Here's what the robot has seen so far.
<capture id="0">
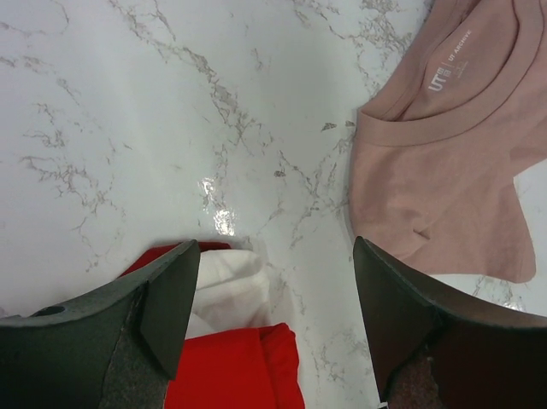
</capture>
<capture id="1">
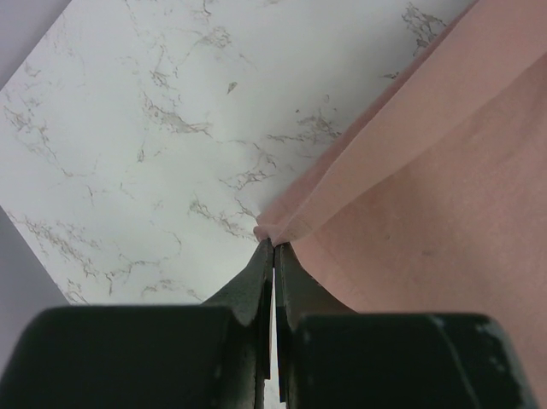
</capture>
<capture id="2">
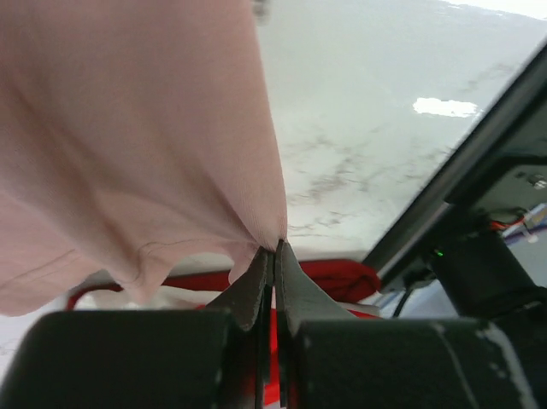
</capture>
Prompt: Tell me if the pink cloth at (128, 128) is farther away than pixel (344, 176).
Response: no

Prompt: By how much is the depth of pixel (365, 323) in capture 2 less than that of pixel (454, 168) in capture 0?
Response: 10.4in

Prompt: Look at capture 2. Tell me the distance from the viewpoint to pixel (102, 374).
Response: 1.2in

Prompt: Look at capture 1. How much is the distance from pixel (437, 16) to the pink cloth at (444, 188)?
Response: 5.0in

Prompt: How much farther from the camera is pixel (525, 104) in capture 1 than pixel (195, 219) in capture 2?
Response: 1.8in

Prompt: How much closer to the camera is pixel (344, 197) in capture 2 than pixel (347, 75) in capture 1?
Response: 1.7in

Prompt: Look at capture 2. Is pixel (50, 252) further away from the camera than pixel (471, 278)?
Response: no

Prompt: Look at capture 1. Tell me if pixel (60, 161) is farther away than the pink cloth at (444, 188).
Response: yes

